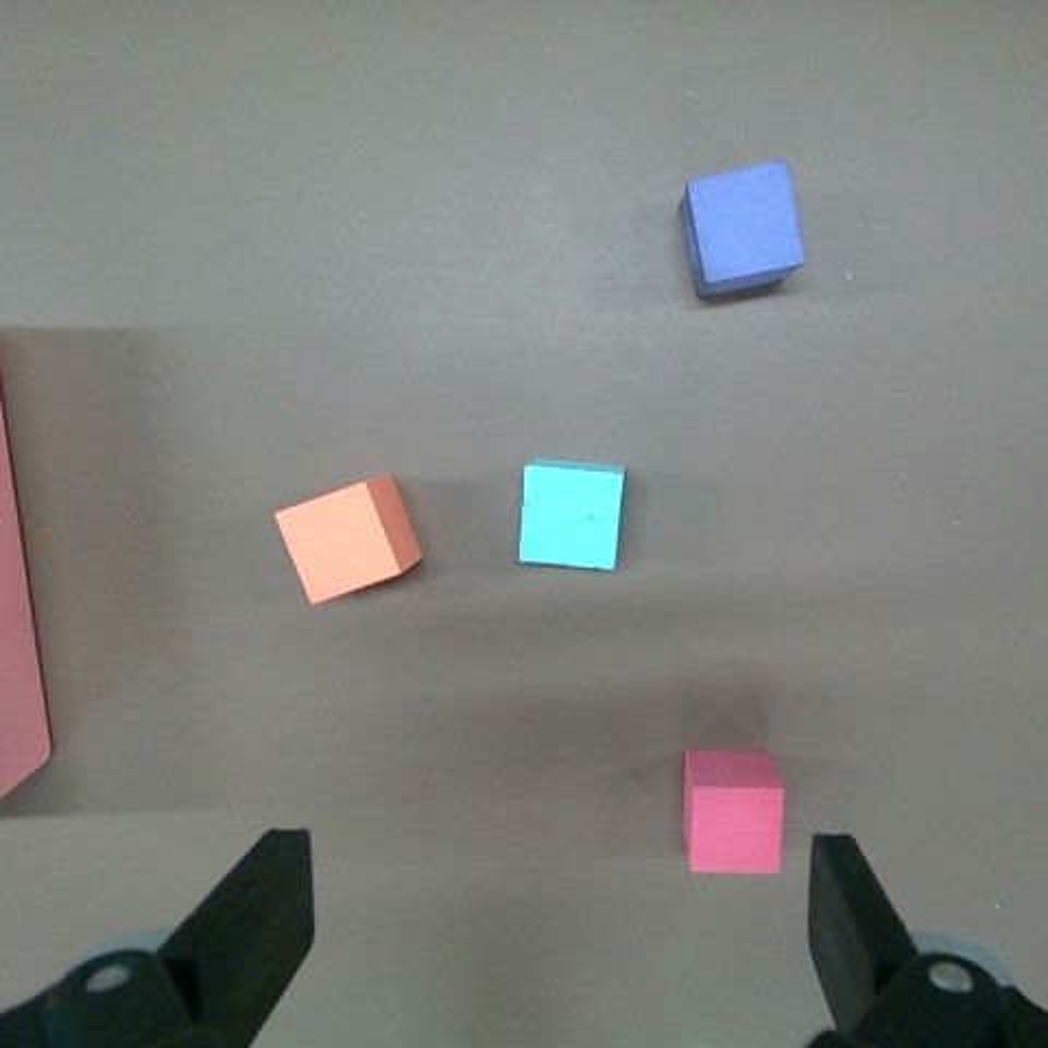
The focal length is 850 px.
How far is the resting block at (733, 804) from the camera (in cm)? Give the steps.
Physical size ≈ 7.8 cm
Edge pixels: (733, 752), (733, 872)
Apparent size = 872 − 752 = 120 px
Depth = focal length × physical size ÷ apparent size = 850 × 7.8 ÷ 120 = 55.2 cm
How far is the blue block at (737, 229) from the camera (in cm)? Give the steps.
Physical size ≈ 6.3 cm
Edge pixels: (687, 241), (796, 217)
Apparent size = √((796 − 687)² + (241 − 217)²) = 112 px
Depth = focal length × physical size ÷ apparent size = 850 × 6.3 ÷ 112 = 47.8 cm
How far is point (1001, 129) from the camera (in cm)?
53.1
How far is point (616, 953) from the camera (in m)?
0.62
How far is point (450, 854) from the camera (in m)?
0.61
